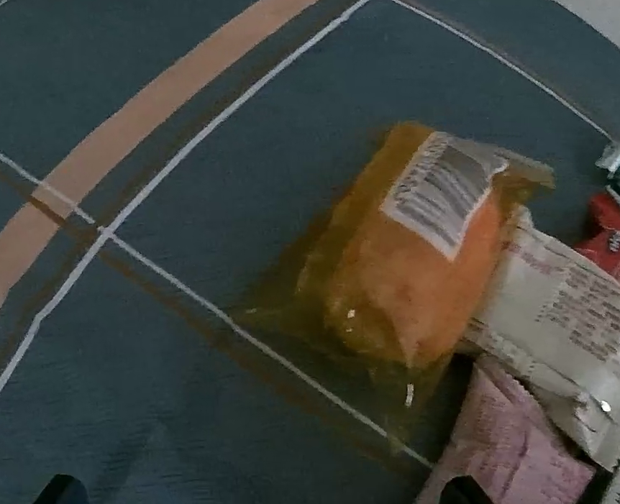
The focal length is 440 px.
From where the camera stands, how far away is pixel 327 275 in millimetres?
112

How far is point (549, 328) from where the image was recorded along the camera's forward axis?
12.6 centimetres

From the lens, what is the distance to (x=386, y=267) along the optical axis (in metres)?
0.108

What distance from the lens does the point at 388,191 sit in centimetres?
11.4

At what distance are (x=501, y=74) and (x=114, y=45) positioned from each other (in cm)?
20.4

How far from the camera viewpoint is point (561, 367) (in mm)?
120

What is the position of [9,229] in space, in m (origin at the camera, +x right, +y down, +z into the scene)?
(-0.118, -0.015, 0.148)

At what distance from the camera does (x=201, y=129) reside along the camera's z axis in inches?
6.92

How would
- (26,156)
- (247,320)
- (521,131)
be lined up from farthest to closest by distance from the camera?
(521,131) > (26,156) > (247,320)

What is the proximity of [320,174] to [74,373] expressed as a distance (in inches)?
4.54

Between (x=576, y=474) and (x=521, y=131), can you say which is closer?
(x=576, y=474)

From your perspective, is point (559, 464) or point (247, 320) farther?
point (247, 320)

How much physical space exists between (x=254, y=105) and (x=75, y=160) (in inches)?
3.09

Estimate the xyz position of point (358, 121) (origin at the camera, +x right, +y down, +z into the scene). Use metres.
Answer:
(0.022, -0.057, 0.186)

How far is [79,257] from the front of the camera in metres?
0.146

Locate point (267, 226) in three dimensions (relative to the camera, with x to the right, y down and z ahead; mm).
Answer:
(-15, -9, 158)

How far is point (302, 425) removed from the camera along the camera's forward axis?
0.129 metres

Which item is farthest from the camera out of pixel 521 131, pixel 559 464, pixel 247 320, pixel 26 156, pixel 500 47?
pixel 500 47

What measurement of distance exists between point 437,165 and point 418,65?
119 millimetres

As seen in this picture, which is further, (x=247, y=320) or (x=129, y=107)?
(x=129, y=107)

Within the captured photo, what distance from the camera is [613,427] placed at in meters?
0.114

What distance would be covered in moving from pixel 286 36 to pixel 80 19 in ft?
0.402

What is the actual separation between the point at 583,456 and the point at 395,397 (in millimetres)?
70
